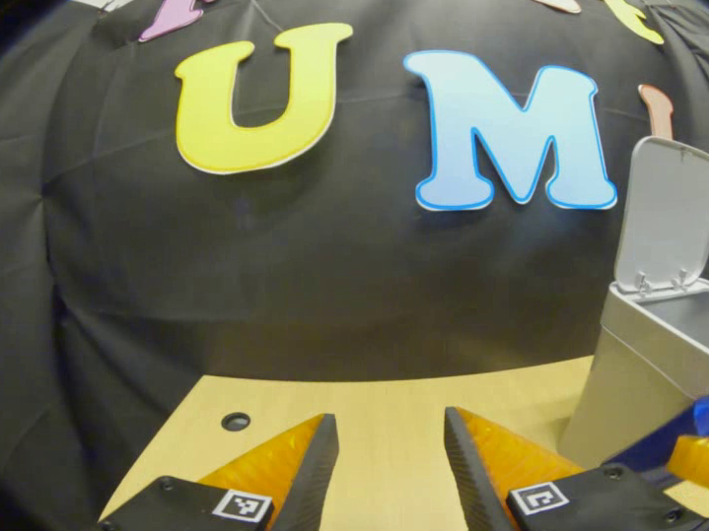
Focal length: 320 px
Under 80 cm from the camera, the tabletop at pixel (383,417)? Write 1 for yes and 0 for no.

1

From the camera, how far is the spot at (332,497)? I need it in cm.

~31.3 cm

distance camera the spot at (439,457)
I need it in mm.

~372 mm

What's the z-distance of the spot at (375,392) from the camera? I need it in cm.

~54.6 cm

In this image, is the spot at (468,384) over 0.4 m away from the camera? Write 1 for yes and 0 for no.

1

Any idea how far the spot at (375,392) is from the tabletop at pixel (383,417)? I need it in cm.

~7.3 cm

